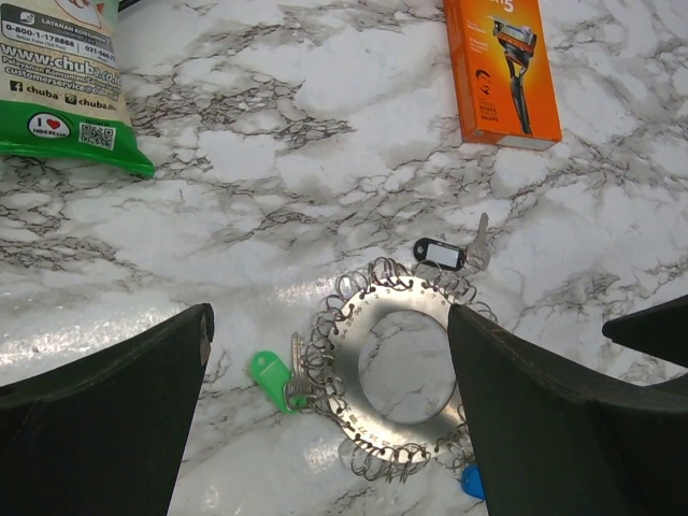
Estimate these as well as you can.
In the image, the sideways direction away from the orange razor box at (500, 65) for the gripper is left.
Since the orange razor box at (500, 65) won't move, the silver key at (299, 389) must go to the right in the image to meet it.
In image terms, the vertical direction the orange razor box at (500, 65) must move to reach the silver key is down.
